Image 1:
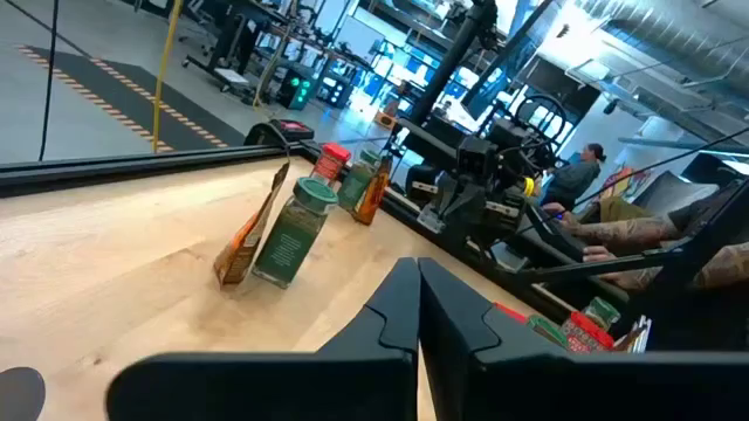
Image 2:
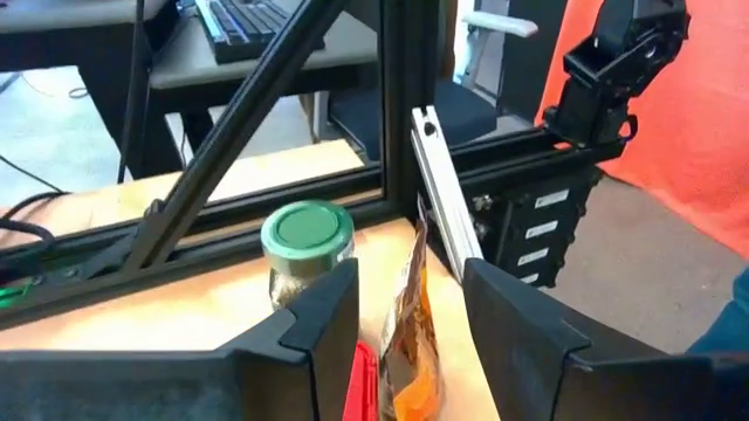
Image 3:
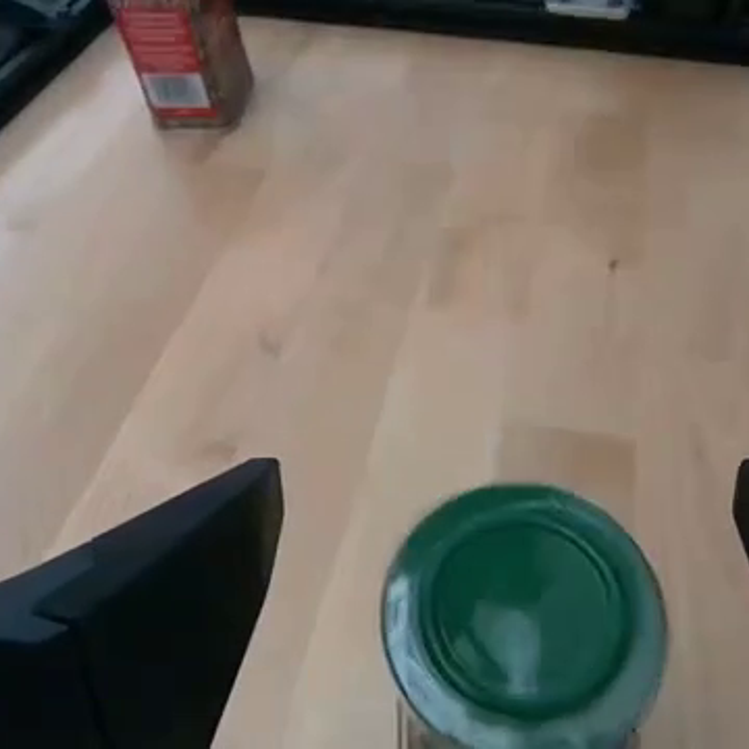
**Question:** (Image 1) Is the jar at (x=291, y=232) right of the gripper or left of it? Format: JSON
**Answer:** {"result": "left"}

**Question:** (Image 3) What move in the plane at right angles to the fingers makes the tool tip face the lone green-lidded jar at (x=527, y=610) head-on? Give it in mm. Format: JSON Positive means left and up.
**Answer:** {"left_mm": -2, "up_mm": -13}

